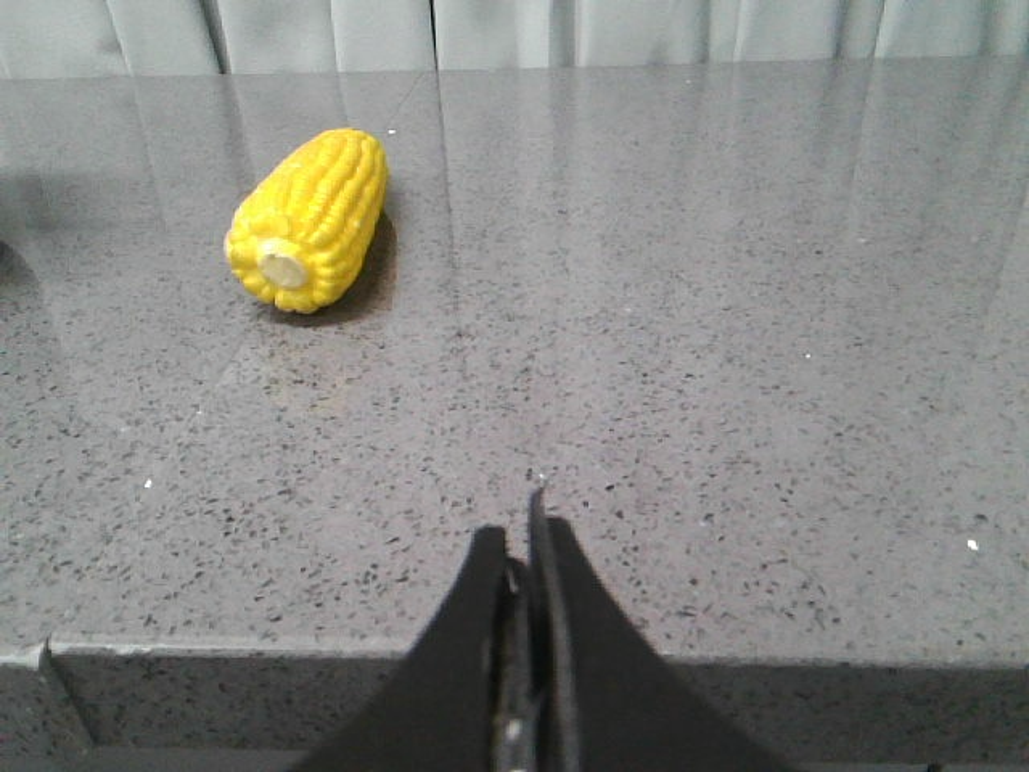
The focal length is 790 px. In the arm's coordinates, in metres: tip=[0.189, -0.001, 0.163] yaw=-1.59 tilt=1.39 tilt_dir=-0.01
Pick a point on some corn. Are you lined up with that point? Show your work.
Corn: pixel (298, 240)
Going straight down, the gripper lands: below the picture
Gap right in the picture ≈ -0.085 m
Gap up in the picture ≈ 0.198 m
Picture right, in the arm's axes = (cos(yaw), sin(yaw)) = (cos(-1.59), sin(-1.59)) = (-0.019, -1.000)
Picture up, in the arm's axes = (-sin(yaw), cos(yaw)) = (1.000, -0.019)
Move = gap right × picture right + gap up × picture up = -0.085 × (-0.019, -1.000) + 0.198 × (1.000, -0.019) = (0.200, 0.081) m
New position = tip + move = (0.189, -0.001) + (0.200, 0.081) = (0.389, 0.080) m
Length of the move = √(0.200² + 0.081²) = 0.216 m
Lined up (within 0.02 m)? 0.216 ≥ 0.02, so no
